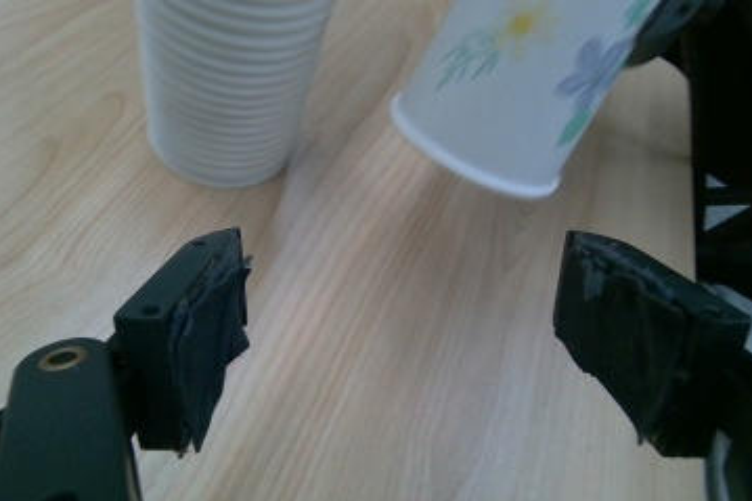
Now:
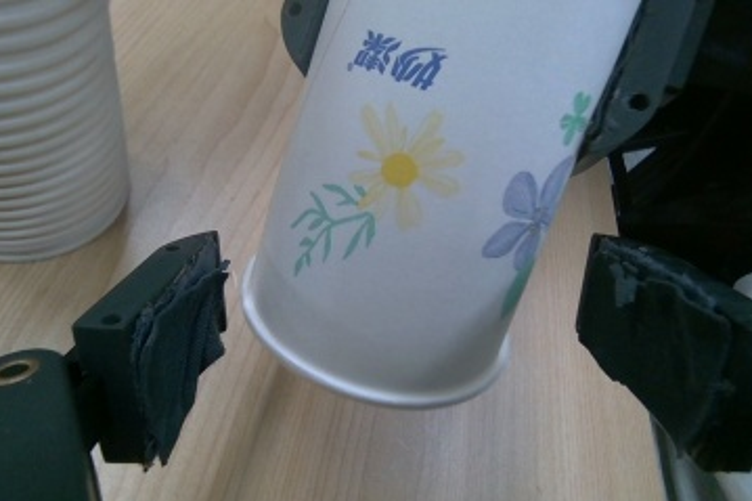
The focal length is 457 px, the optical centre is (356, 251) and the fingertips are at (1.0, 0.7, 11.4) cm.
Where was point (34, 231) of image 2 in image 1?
[234, 165]
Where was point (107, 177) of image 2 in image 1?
[287, 136]
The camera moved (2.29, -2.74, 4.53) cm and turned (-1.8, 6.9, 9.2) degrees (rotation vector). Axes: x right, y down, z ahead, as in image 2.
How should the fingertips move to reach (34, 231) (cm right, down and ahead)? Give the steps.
In image 1: (234, 165)
Lens distortion: small
With the camera's turn undone = (234, 165) rotated by (1.8, -6.9, -9.2) degrees = (158, 172)
Shift in x = 158 - 34 = 124 px
Pixels from centre = 158 - 356 = -198 px
Depth = (focal length * move right - pixels from centre * move ahead) / shift = (457 * 2.29 - (-198) * 4.53) / 124 = (1046.53 - (-896.94)) / 124 = 1943.47 / 124 = 15.7 cm
Right of the camera = (x - centre x) * depth / focal length = (34 - 356) * 15.7 / 457 = -11.1 cm
Down from the camera = (y - centre y) * depth / focal length = (231 - 251) * 15.7 / 457 = -0.7 cm
Offset = (right, down, depth) - fingertips = (-11.1, -0.7, 15.7) - (1.0, 0.7, 11.4) = (-12.1, -1.4, 4.3) cm
If I closed now, would that point be between the fingertips? no
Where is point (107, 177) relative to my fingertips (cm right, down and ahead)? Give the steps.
In image 1: (287, 136)
Lens distortion: small
With the camera's turn undone = (287, 136) rotated by (1.8, -6.9, -9.2) degrees = (209, 135)
Shift in x = 209 - 107 = 102 px
Pixels from centre = 209 - 356 = -147 px
Depth = (focal length * move right - pixels from centre * move ahead) / shift = (457 * 2.29 - (-147) * 4.53) / 102 = (1046.53 - (-665.91)) / 102 = 1712.44 / 102 = 16.8 cm
Right of the camera = (x - centre x) * depth / focal length = (107 - 356) * 16.8 / 457 = -9.2 cm
Down from the camera = (y - centre y) * depth / focal length = (177 - 251) * 16.8 / 457 = -2.7 cm
Offset = (right, down, depth) - fingertips = (-9.2, -2.7, 16.8) - (1.0, 0.7, 11.4) = (-10.2, -3.4, 5.4) cm
If I closed now, would that point be between the fingertips? no
